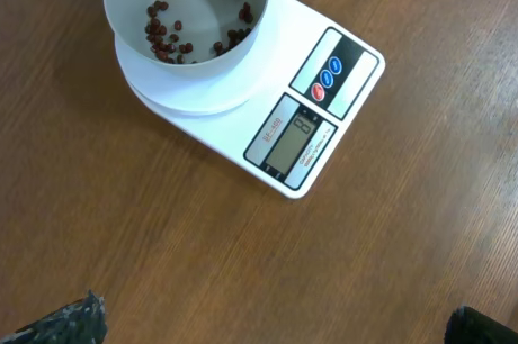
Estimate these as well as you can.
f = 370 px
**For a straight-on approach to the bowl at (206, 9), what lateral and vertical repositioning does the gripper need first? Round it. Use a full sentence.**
To point right at the bowl at (206, 9), I need to shift 2 inches left and 3 inches up.

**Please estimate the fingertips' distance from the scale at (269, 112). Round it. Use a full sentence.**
Right now, the scale at (269, 112) is 9 inches from the gripper tips.

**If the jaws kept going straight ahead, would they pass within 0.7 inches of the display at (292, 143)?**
no

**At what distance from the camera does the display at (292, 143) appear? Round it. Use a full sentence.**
The display at (292, 143) sits 12 inches from the camera.

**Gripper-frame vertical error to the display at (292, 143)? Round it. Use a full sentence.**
The up/down move of the end effector in its own frame that lines it up with the display at (292, 143) is 1 inch down.

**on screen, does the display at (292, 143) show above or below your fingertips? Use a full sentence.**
The display at (292, 143) appears above the fingertips in the photo.

